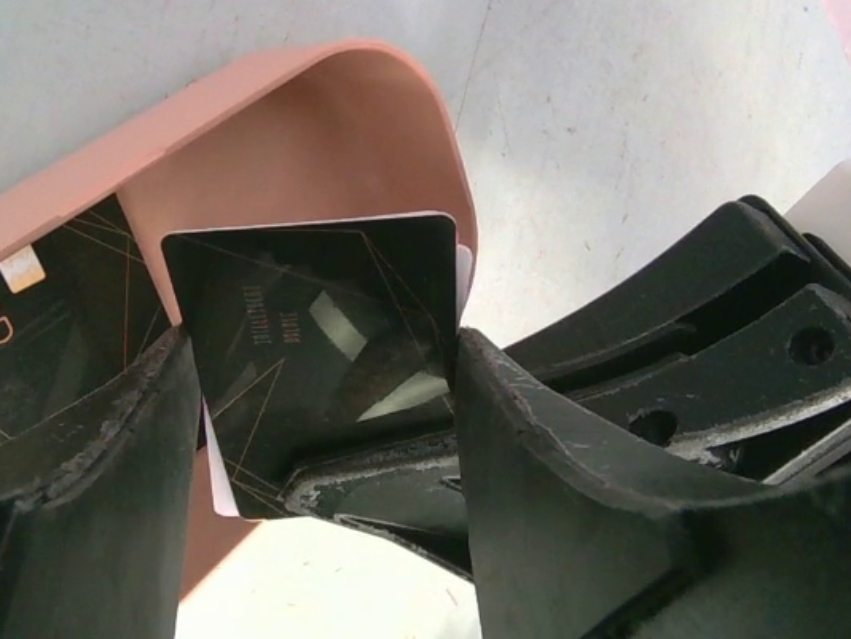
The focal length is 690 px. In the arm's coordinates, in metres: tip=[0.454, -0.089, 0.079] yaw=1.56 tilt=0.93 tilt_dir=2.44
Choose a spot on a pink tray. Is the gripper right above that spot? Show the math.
Pink tray: at (360, 72)
Going straight down, the gripper lands at: (329, 340)
Offset right in the image ~ 0.042 m
Offset up in the image ~ 0.058 m
Image right, in the arm's axes = (cos(yaw), sin(yaw)) = (cos(1.56), sin(1.56)) = (0.011, 1.000)
Image up, in the arm's axes = (-sin(yaw), cos(yaw)) = (-1.000, 0.011)
Move = offset right * image right + offset up * image up = 0.042 * (0.011, 1.000) + 0.058 * (-1.000, 0.011) = (-0.058, 0.043) m
New position = tip + move = (0.454, -0.089) + (-0.058, 0.043) = (0.396, -0.046) m
Distance to move = sqrt((-0.058)**2 + 0.043**2) = 0.072 m
Lined up (within 0.02 m)? 0.072 >= 0.02, so no
